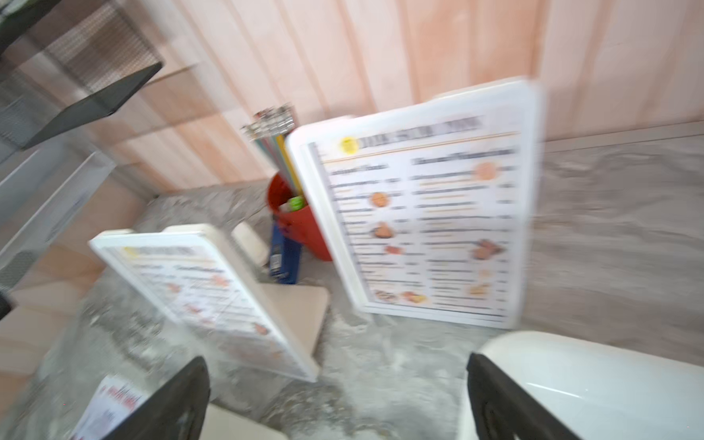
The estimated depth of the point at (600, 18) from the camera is 0.278 m.
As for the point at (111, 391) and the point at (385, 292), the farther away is the point at (111, 391).
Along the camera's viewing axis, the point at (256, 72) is 0.414 m out.
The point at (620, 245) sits 0.281 m from the camera.
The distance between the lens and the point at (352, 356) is 0.315 m.
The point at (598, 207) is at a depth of 0.307 m.
